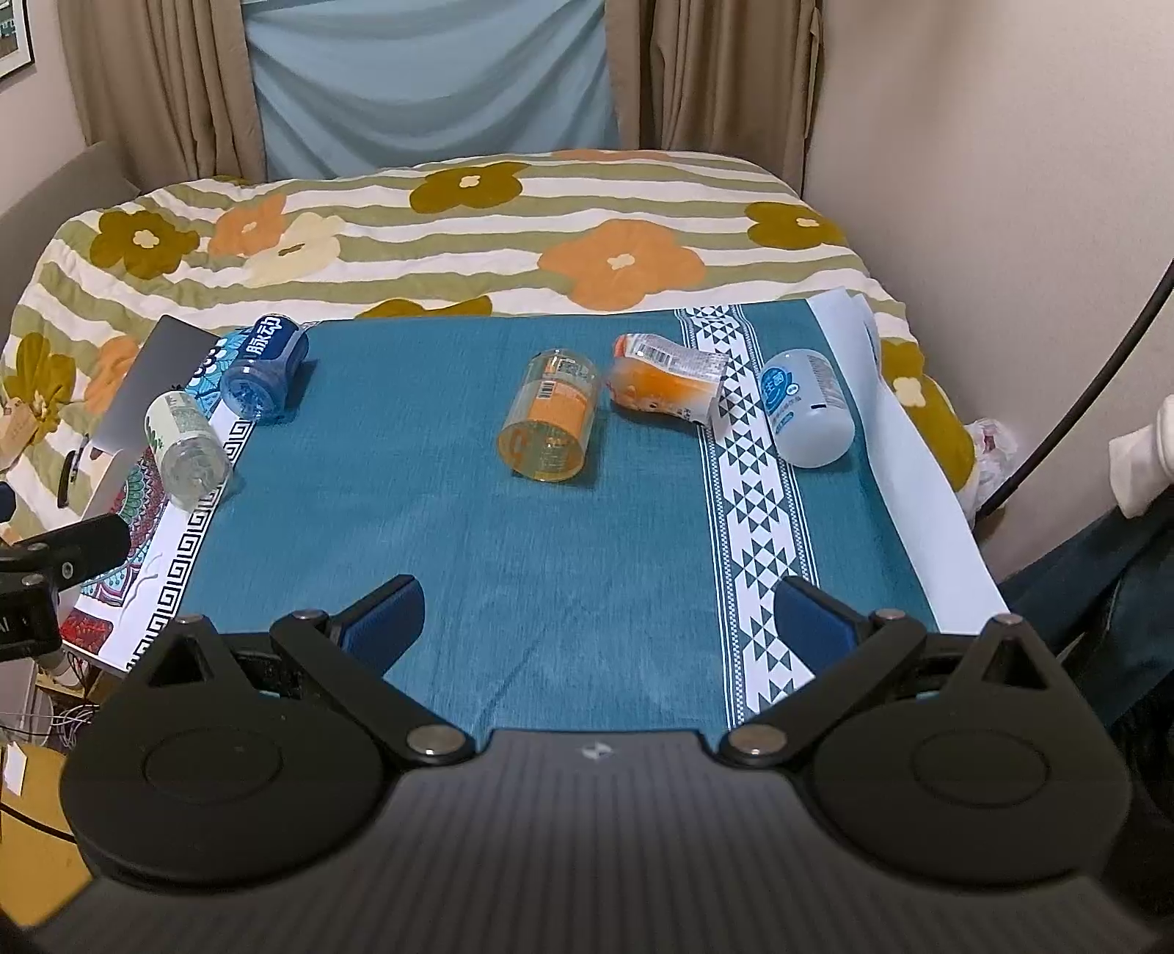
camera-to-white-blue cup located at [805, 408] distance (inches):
14.2
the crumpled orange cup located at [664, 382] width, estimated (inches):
2.1
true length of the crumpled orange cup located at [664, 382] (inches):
3.2
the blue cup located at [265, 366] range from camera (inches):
15.9
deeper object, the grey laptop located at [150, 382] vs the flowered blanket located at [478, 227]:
flowered blanket
